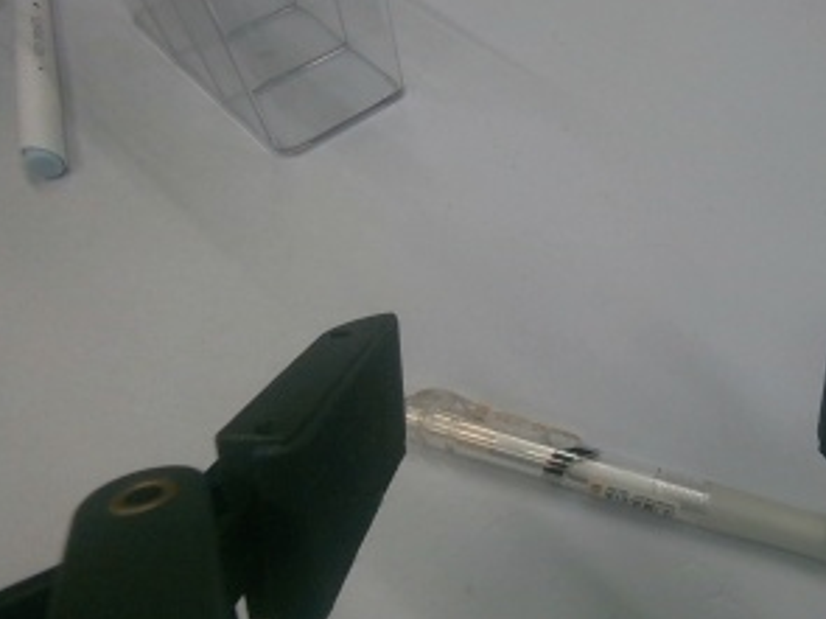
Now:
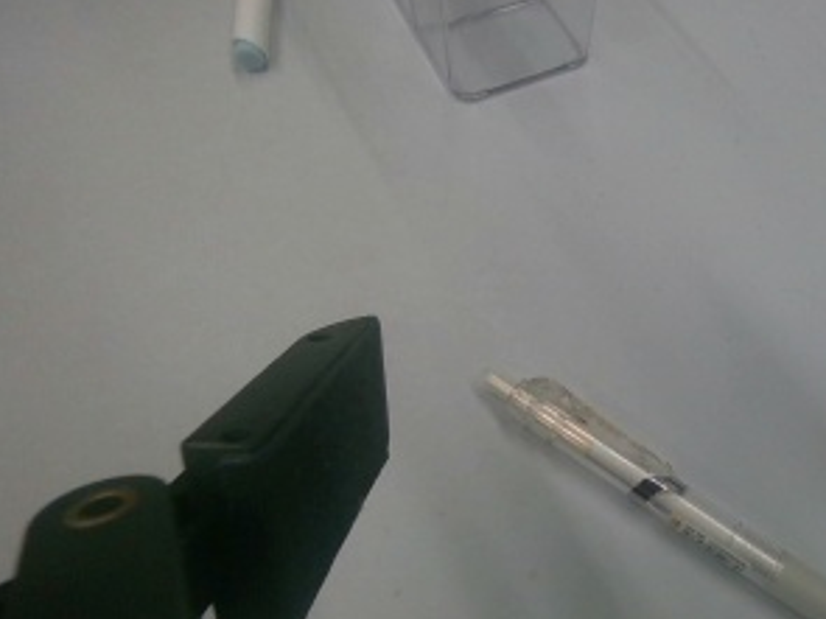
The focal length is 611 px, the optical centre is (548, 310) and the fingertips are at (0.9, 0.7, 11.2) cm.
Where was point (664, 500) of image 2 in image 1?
[579, 469]
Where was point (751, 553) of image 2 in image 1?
[676, 492]
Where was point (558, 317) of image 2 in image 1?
[432, 330]
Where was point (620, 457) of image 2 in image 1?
[523, 442]
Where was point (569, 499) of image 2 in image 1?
[486, 501]
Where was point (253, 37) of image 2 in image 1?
[45, 144]
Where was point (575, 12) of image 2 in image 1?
[381, 51]
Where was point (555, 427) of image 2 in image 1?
[451, 432]
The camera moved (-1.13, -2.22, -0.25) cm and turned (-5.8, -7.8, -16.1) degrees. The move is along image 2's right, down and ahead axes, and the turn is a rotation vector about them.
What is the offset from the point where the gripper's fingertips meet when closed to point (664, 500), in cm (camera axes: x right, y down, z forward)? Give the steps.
Same point in image 1: (579, 469)
Lens distortion: small
Without the rotation = (579, 469) rotated by (5.8, 7.8, 16.1) degrees = (624, 420)
Shift in y = 420 - 500 = -80 px
Pixels from centre = 420 - 310 = 110 px
Depth = (focal length · move down - pixels from centre · move ahead) / shift = (611 · (-2.22) - 110 · (-0.25)) / (-80) = (-1356.42 - (-27.5)) / (-80) = -1328.92 / (-80) = 16.6 cm
Right of the camera = (x - centre x) · depth / focal length = (664 - 548) · 16.6 / 611 = 3.2 cm
Down from the camera = (y - centre y) · depth / focal length = (500 - 310) · 16.6 / 611 = 5.2 cm
From the fingertips = (right, down, depth) - fingertips = (3.2, 5.2, 16.6) - (0.9, 0.7, 11.2) = (2.3, 4.5, 5.4) cm
Is that point where the fingertips would close? no
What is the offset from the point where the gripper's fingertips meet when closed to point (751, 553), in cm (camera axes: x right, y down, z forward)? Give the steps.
Same point in image 1: (676, 492)
Lens distortion: small
Without the rotation = (676, 492) rotated by (5.8, 7.8, 16.1) degrees = (712, 472)
Shift in y = 472 - 553 = -81 px
Pixels from centre = 472 - 310 = 162 px
Depth = (focal length · move down - pixels from centre · move ahead) / shift = (611 · (-2.22) - 162 · (-0.25)) / (-81) = (-1356.42 - (-40.5)) / (-81) = -1315.92 / (-81) = 16.2 cm
Right of the camera = (x - centre x) · depth / focal length = (751 - 548) · 16.2 / 611 = 5.4 cm
Down from the camera = (y - centre y) · depth / focal length = (553 - 310) · 16.2 / 611 = 6.4 cm
From the fingertips = (right, down, depth) - fingertips = (5.4, 6.4, 16.2) - (0.9, 0.7, 11.2) = (4.5, 5.7, 5.0) cm
Is that point where the fingertips would close? no
